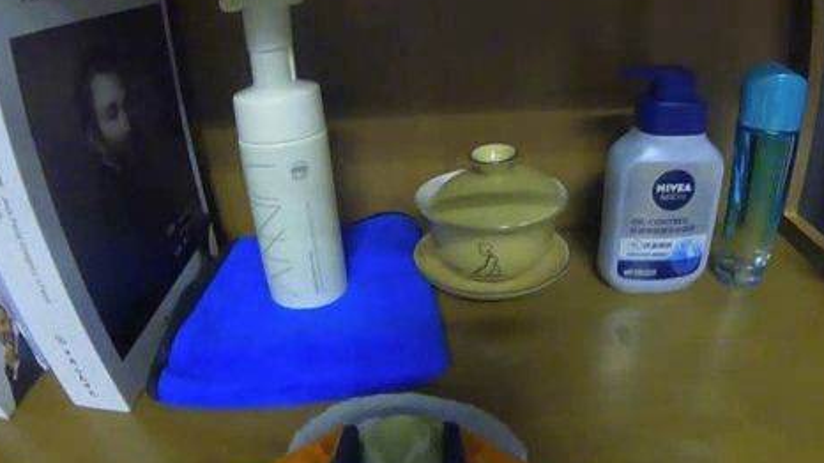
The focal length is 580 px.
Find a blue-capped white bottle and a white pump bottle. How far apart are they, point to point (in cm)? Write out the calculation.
Blue-capped white bottle: at (662, 163), depth ≈ 26.5 cm
White pump bottle: at (278, 106), depth ≈ 25.2 cm
Offset across the image ≈ 18.4 cm
Depth offset = 26.5 − 25.2 = 1.3 cm
Total distance = √(offset across the image² + depth offset²) = √(18.4² + 1.3²) = 18.4 cm
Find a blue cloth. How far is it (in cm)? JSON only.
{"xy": [262, 354], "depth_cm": 24.7}
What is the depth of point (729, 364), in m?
0.242
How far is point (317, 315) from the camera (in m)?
0.279
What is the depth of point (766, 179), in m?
0.268
